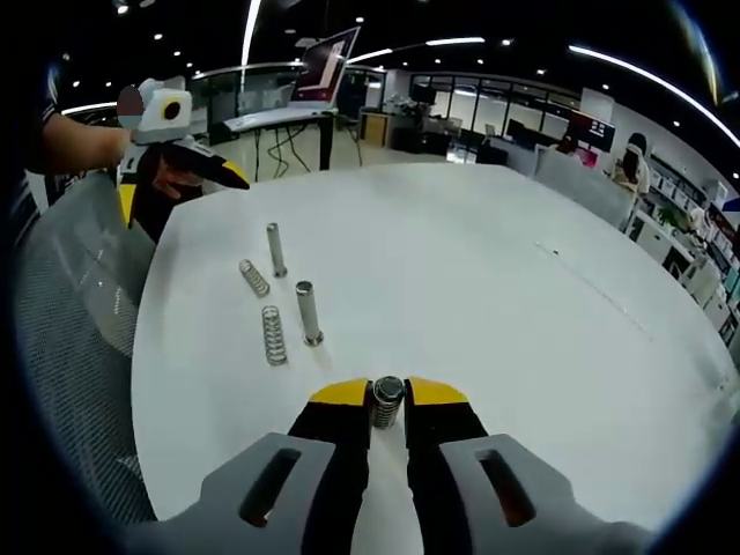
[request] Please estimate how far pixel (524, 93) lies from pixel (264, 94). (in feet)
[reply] 18.1
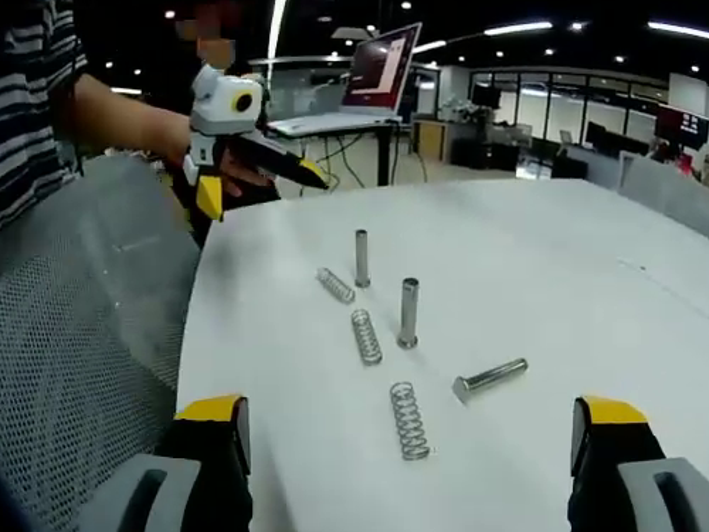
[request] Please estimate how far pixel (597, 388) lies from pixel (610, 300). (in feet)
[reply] 0.5
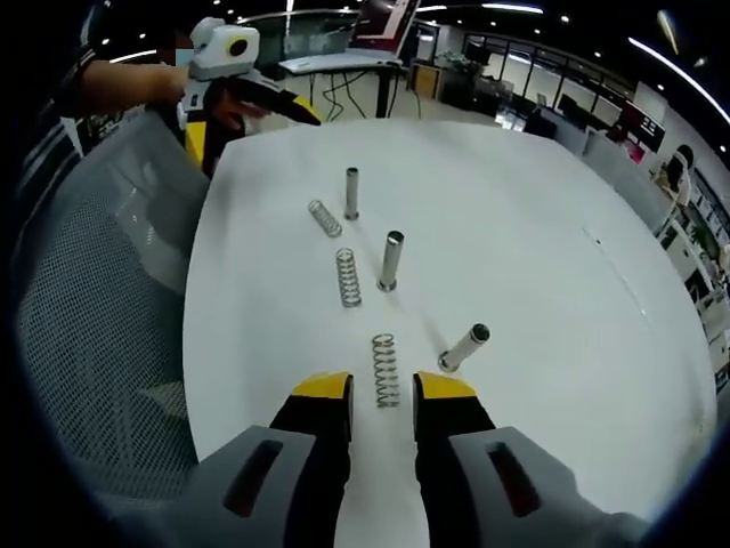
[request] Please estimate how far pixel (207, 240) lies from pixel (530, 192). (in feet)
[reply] 1.7
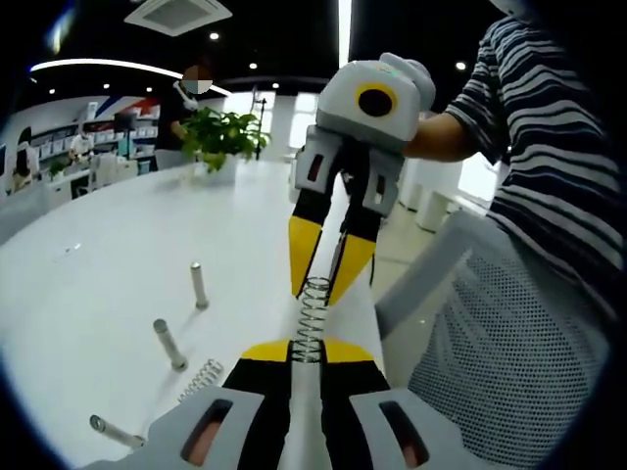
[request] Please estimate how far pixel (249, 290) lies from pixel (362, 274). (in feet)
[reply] 0.6
